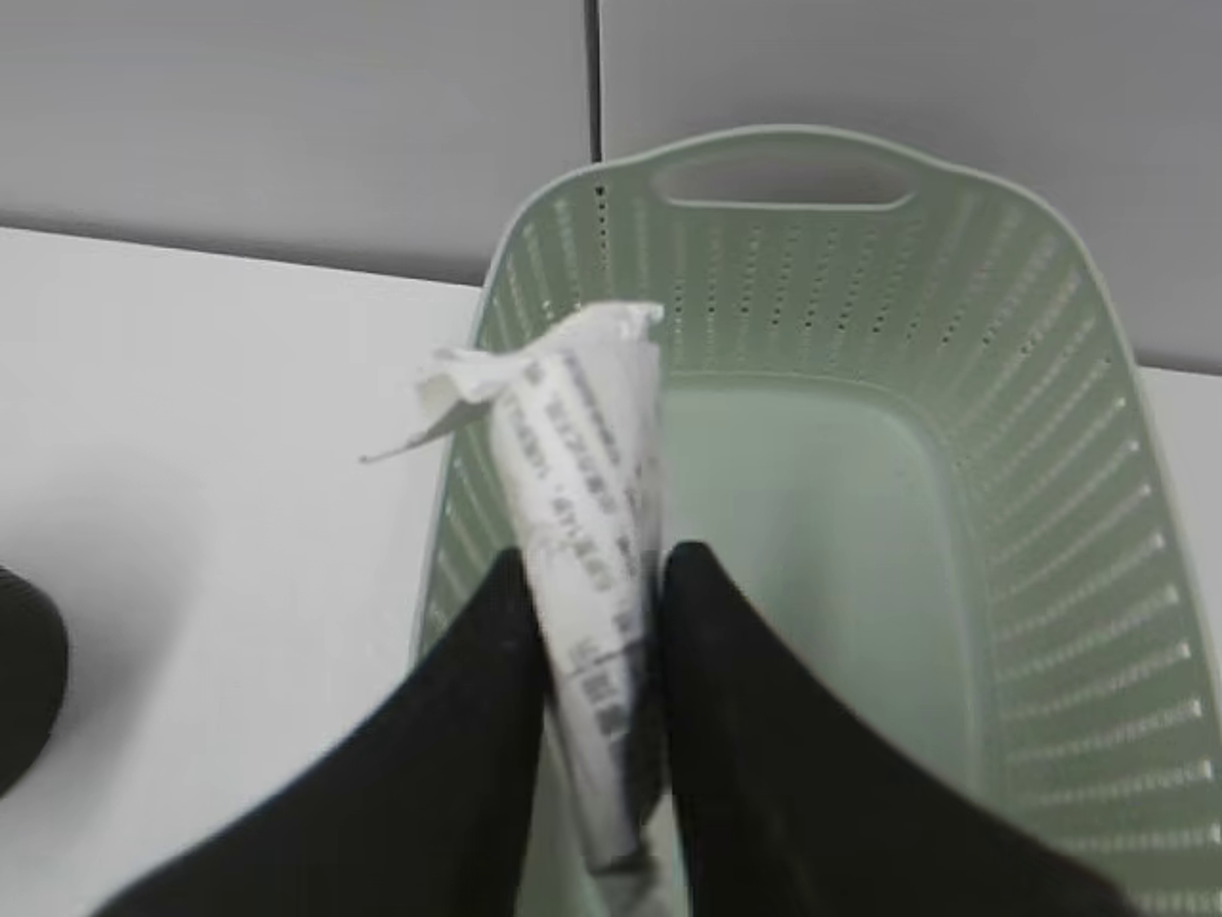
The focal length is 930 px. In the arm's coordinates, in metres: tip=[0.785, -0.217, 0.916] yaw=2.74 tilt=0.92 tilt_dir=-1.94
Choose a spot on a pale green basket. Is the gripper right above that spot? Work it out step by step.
Pale green basket: at (1070, 480)
Spot straight below the gripper: (605, 619)
Offset right in the picture: about 0.116 m
Offset up in the picture: about 0.064 m
Picture right, in the arm's axes = (cos(yaw), sin(yaw)) = (cos(2.74), sin(2.74)) = (-0.920, 0.391)
Picture up, in the arm's axes = (-sin(yaw), cos(yaw)) = (-0.391, -0.920)
Move = offset right * picture right + offset up * picture up = 0.116 * (-0.920, 0.391) + 0.064 * (-0.391, -0.920) = (-0.132, -0.014) m
Target = tip + move = (0.785, -0.217) + (-0.132, -0.014) = (0.653, -0.231) m
Distance to move = sqrt((-0.132)^2 + (-0.014)^2) = 0.133 m
Lined up (within 0.02 m)? 0.133 >= 0.02, so no
